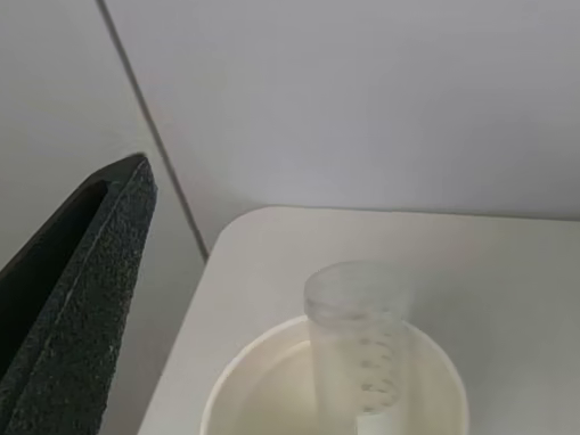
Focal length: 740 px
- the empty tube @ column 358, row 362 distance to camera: 0.246 m
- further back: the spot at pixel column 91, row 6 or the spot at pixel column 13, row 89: the spot at pixel column 13, row 89
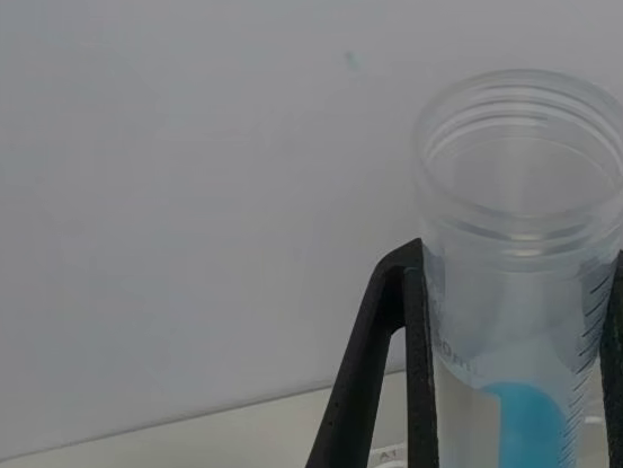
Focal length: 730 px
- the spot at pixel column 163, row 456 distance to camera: 0.404 m
